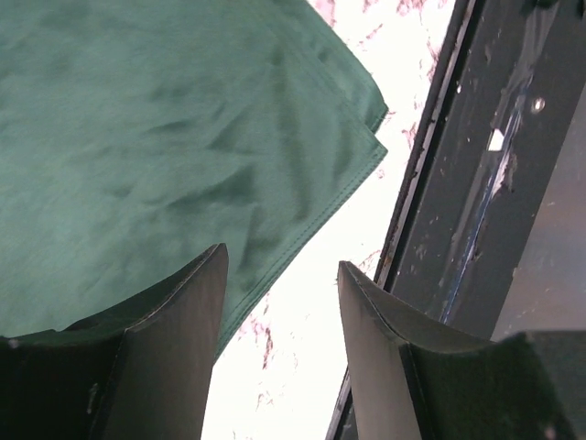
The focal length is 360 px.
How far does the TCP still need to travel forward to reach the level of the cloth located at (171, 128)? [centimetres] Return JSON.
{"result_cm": 7.6}
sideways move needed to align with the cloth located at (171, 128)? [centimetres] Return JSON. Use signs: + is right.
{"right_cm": -5.8}
